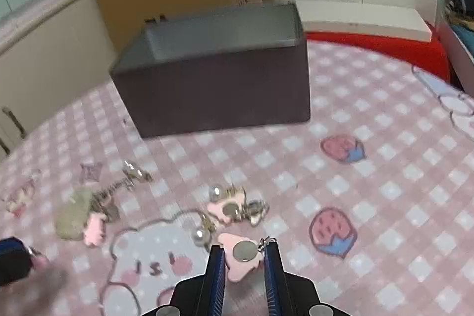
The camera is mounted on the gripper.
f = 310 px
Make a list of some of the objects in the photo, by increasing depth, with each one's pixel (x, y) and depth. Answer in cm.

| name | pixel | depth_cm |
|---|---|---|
| dark gray box | [245, 65] | 19.3 |
| green keychain | [71, 221] | 20.7 |

